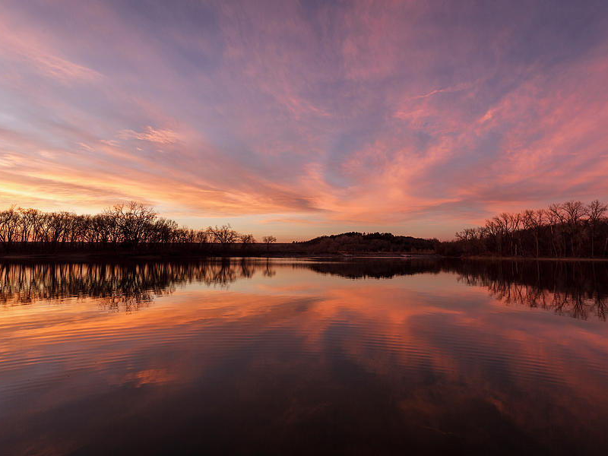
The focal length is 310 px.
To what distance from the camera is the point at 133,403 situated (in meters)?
6.06

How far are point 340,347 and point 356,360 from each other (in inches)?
50.9

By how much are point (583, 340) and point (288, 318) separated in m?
10.9

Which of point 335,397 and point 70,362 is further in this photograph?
point 70,362

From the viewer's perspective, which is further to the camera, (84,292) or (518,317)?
(84,292)

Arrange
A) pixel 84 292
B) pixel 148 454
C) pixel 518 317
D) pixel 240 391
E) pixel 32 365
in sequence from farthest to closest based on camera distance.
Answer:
pixel 84 292 > pixel 518 317 > pixel 32 365 > pixel 240 391 > pixel 148 454

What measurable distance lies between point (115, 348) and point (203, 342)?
260cm

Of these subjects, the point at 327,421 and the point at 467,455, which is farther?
the point at 327,421

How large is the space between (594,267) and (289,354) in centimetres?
6462

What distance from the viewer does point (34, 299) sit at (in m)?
18.0

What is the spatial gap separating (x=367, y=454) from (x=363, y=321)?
30.1ft

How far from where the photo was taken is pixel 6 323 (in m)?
12.3

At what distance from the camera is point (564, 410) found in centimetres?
615

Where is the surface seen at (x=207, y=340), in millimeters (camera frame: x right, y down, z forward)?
(-3290, 3850, 10508)

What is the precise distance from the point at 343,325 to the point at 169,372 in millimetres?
7177

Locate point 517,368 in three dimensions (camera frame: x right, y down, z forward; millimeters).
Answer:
(5598, 3736, 8362)

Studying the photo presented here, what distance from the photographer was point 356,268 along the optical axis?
5279 cm

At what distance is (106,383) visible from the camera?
6969 mm

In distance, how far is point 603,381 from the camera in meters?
7.54

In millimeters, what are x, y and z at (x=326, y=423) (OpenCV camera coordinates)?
(383, 3424, 5453)

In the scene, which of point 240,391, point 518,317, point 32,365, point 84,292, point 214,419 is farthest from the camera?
point 84,292

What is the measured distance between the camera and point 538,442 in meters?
5.06

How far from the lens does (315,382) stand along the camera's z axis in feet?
23.6
